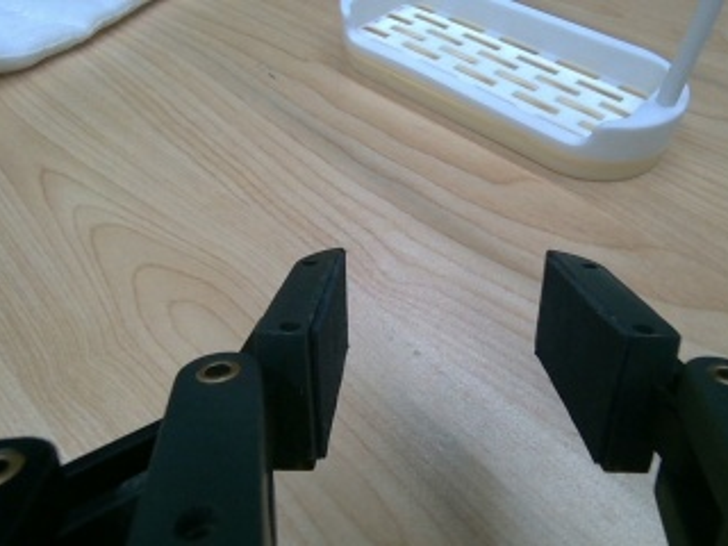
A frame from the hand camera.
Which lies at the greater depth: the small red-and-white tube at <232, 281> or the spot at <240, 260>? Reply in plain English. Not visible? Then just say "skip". skip
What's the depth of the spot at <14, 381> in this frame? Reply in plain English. The spot at <14, 381> sits about 6.0 in away.
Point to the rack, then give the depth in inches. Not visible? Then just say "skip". <515, 73>, 8.5 in
